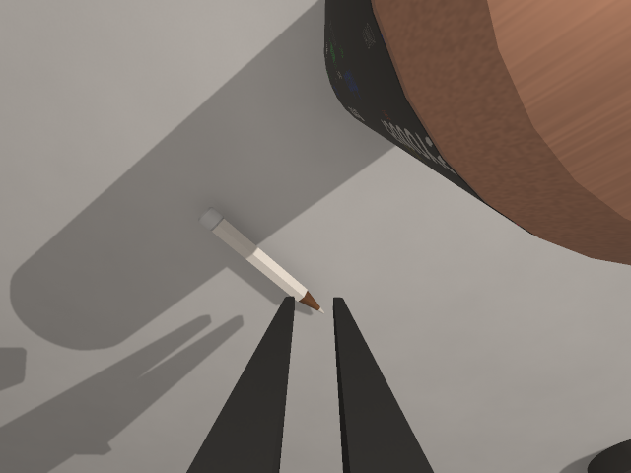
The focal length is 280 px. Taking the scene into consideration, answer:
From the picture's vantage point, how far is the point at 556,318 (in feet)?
0.59

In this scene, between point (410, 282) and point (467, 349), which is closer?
point (410, 282)

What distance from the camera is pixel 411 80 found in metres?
0.02

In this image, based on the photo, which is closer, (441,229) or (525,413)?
(441,229)

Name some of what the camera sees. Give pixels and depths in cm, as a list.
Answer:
- pencil (256, 257): 15.3 cm
- can (502, 103): 1.7 cm

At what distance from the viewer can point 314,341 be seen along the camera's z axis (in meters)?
0.20

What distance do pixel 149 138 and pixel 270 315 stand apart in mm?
124

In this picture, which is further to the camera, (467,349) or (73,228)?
(467,349)

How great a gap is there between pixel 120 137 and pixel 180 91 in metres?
0.04

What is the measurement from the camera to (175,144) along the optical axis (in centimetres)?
13.6

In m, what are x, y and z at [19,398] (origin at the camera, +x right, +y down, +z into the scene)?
(-0.251, 0.137, 0.233)

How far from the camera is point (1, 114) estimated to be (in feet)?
0.43

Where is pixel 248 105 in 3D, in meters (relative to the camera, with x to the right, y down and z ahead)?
(-0.031, -0.060, 0.127)

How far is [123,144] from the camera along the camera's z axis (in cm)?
13.6

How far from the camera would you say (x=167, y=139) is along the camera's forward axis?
135 millimetres

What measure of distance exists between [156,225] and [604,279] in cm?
26.6

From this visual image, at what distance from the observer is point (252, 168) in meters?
0.14

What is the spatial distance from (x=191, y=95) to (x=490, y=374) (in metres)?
0.26
